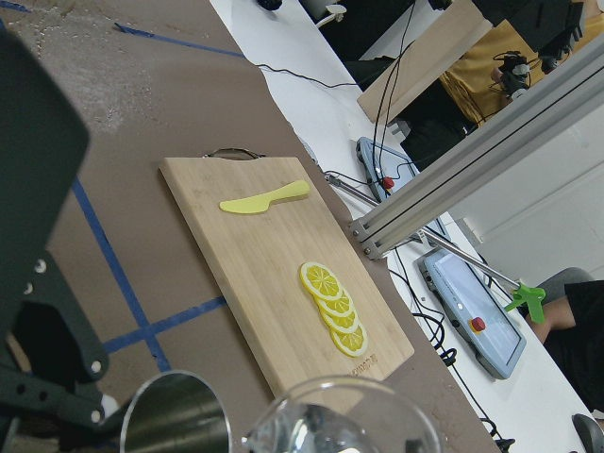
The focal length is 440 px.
the spot at pixel (564, 219) camera distance (centimeters): 220
the spot at pixel (554, 193) camera distance (centimeters): 220
the spot at pixel (290, 327) camera distance (centimeters): 46
the spot at pixel (68, 211) camera distance (centimeters): 39
the spot at pixel (269, 367) camera distance (centimeters): 42
the spot at pixel (514, 288) camera distance (centimeters): 108
